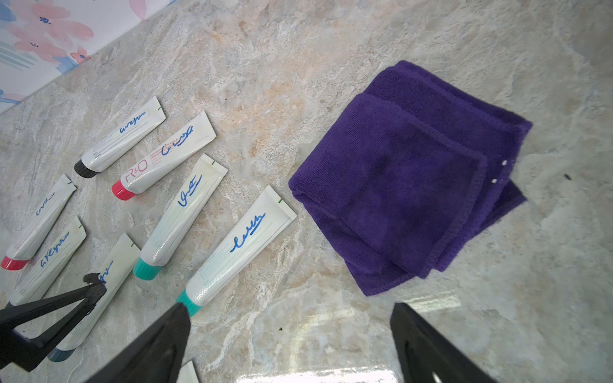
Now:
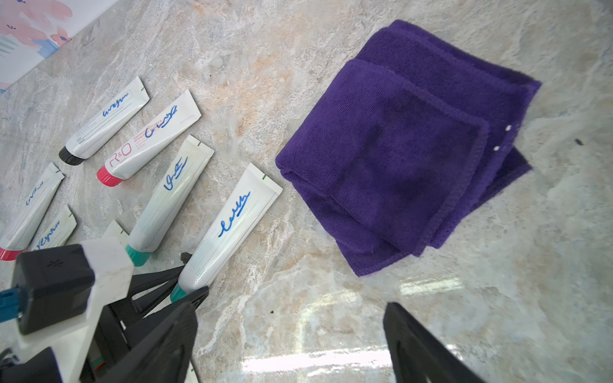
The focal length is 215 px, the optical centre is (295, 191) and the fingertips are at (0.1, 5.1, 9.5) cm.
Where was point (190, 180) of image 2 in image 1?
[203, 197]
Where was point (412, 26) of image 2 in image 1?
[416, 67]
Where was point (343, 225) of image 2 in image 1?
[352, 246]
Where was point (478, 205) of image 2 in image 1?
[479, 231]
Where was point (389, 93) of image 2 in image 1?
[396, 127]
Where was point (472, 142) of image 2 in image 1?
[472, 174]
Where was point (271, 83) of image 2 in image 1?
[284, 109]
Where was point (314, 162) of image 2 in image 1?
[326, 186]
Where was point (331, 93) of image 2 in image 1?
[342, 123]
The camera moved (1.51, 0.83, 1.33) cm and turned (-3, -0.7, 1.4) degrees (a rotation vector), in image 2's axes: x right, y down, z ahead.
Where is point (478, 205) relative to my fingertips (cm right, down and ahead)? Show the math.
Match in image 1: (479, 231)
Lens distortion: small, but non-square pixels can throw off triangulation
Depth by eye ≈ 16.9 cm
Right of the camera = (x − centre x) × depth / focal length = (478 − 295) × 16.9 / 215 = 14.4 cm
Down from the camera = (y − centre y) × depth / focal length = (205 − 191) × 16.9 / 215 = 1.1 cm
Offset = (right, down, depth) − fingertips = (14.4, 1.1, 16.9) − (0.1, 5.1, 9.5) = (14.3, -4.0, 7.4) cm
Between the fingers? no
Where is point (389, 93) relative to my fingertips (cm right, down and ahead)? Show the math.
Match in image 1: (396, 127)
Lens distortion: small, but non-square pixels can throw off triangulation
Depth by eye ≈ 18.6 cm
Right of the camera ≈ 8.2 cm
Down from the camera ≈ -7.9 cm
Offset = (right, down, depth) − fingertips = (8.2, -7.9, 18.6) − (0.1, 5.1, 9.5) = (8.1, -13.0, 9.1) cm
Between the fingers? no
